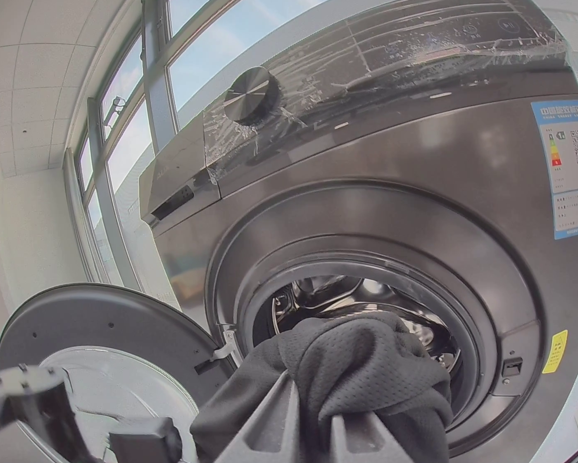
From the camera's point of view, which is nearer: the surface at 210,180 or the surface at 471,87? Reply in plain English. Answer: That's the surface at 471,87.
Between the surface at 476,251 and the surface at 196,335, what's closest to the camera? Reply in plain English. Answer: The surface at 476,251 is nearer the lens.
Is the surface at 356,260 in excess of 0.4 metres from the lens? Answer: no
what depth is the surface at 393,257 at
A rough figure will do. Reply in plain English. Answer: I'd say 0.17 metres.
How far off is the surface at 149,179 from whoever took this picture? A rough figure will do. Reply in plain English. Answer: Close to 0.33 metres.
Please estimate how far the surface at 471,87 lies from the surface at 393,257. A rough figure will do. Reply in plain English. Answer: My estimate is 0.15 metres.
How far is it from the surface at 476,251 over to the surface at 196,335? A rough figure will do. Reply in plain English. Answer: About 0.36 metres, straight-line.
